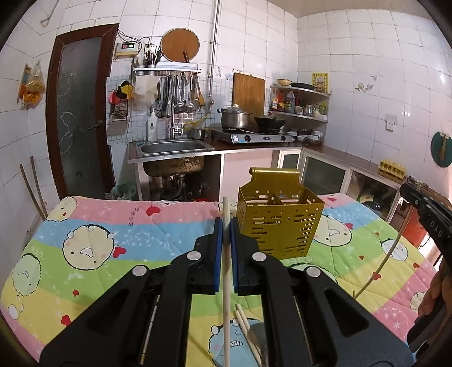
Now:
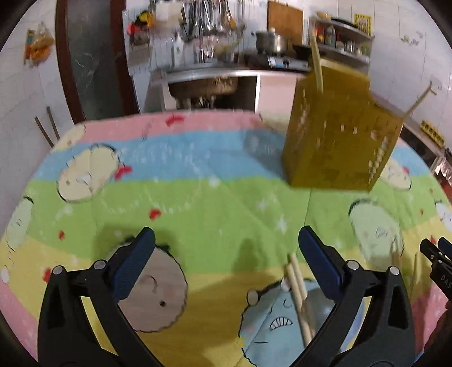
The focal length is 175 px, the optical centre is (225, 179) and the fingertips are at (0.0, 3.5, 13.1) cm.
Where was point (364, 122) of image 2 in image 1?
[286, 215]
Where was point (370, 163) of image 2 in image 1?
[298, 239]
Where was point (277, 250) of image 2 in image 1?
[229, 303]
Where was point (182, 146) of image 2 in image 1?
[160, 233]
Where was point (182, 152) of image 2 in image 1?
[161, 239]
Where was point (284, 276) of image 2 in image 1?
[234, 317]
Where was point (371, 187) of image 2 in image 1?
[306, 252]
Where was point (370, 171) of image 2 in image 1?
[301, 243]
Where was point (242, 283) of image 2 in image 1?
[207, 322]
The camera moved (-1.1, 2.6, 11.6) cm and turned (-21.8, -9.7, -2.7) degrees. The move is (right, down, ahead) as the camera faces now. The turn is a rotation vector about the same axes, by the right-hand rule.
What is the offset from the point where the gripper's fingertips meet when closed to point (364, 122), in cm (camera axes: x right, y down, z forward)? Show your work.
Match in image 1: (286, 215)
Lens distortion: too large to triangulate
Estimated depth ≈ 14.3 cm
Right of the camera ≈ 15.6 cm
Down from the camera ≈ -6.4 cm
From the fingertips = (right, down, depth) − fingertips = (15.6, -6.4, 14.3) − (0.0, 3.5, 13.1) = (15.6, -9.9, 1.2) cm
Between the fingers? no
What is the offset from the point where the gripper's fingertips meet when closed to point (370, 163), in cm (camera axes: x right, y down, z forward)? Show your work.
Match in image 1: (298, 239)
Lens distortion: too large to triangulate
Estimated depth ≈ 17.8 cm
Right of the camera ≈ 19.8 cm
Down from the camera ≈ -2.2 cm
From the fingertips = (right, down, depth) − fingertips = (19.8, -2.2, 17.8) − (0.0, 3.5, 13.1) = (19.8, -5.7, 4.7) cm
Between the fingers? no
